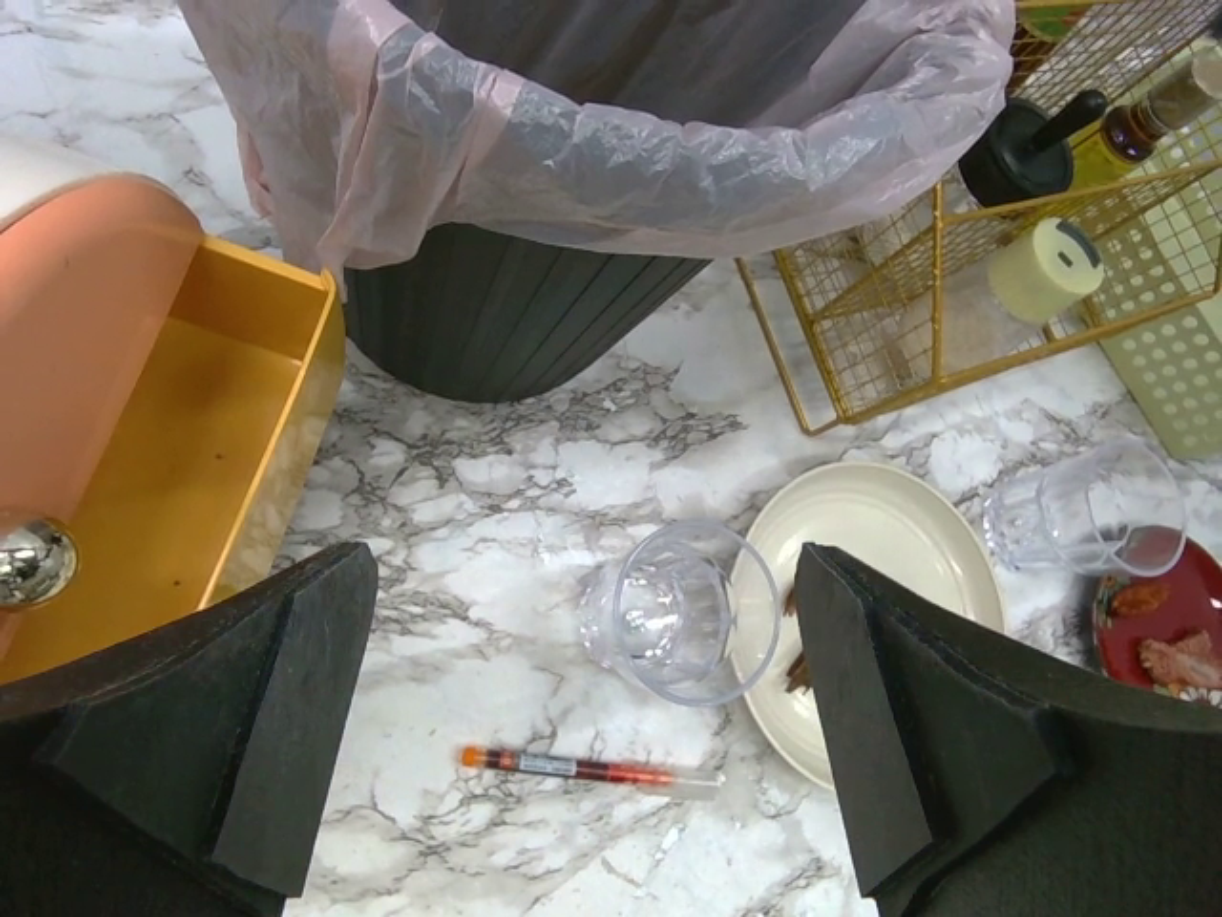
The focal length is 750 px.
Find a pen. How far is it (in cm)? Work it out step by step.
Location: (663, 782)
Endpoints: (462, 760), (719, 786)
Size in pixels = √((719 − 462)² + (786 − 760)²) = 258 px
Actual size ≈ 14.4 cm
Distance = focal length × actual size ÷ size in pixels = 750 × 14.4 ÷ 258 = 41.9 cm
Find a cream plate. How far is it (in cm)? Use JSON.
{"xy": [871, 511], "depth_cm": 48.4}
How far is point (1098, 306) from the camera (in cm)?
58.3
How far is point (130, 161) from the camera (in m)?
0.390
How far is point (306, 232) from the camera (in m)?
0.252
